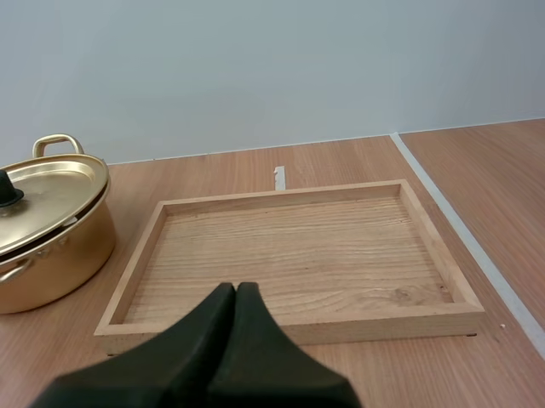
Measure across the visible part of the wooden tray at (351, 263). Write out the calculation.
Actual span ≈ 25.8 cm
Edges: (122, 276), (450, 256)
Apparent span = √((450 - 122)² + (276 - 256)²) = 329 px
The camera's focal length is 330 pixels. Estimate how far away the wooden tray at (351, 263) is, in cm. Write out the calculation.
Distance = focal length · actual span / apparent span = 330 · 25.8 / 329 = 25.9 cm
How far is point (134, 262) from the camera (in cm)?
28.1
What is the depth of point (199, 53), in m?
0.396
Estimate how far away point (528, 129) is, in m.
0.432
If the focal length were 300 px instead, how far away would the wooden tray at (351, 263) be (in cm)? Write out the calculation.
Distance = focal length · actual span / apparent span = 300 · 25.8 / 329 = 23.5 cm
